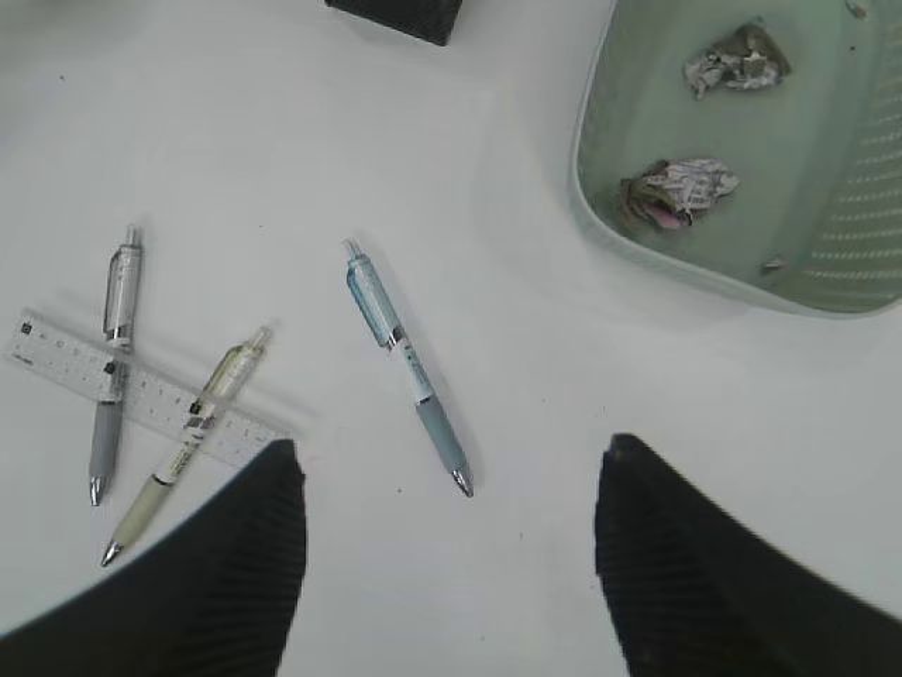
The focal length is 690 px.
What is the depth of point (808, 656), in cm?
6.1
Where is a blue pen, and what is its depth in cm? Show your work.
Location: (409, 367)
Opposite edges: (344, 243), (471, 497)
Size in the image = √((471 - 344)² + (497 - 243)²) = 284 px
Real size ≈ 15.2 cm
Depth = focal length × real size / size in the image = 690 × 15.2 / 284 = 36.9 cm
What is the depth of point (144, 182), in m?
0.38
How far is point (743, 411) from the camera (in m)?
0.36
